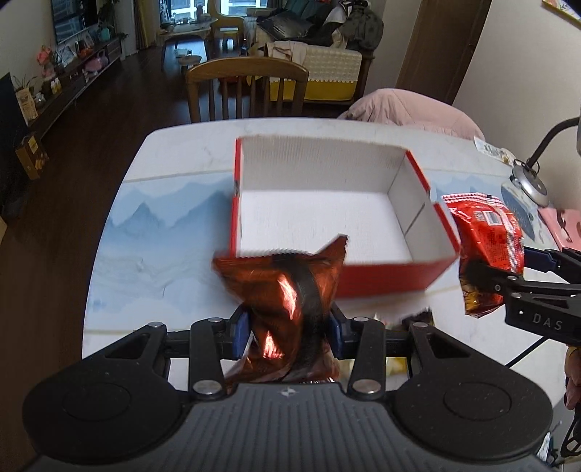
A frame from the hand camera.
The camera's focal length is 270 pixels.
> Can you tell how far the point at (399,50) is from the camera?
1696 mm
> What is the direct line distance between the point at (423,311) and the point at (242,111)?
2126 mm
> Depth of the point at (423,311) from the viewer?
338 mm
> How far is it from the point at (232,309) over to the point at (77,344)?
1082 mm
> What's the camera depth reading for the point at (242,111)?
2027 mm
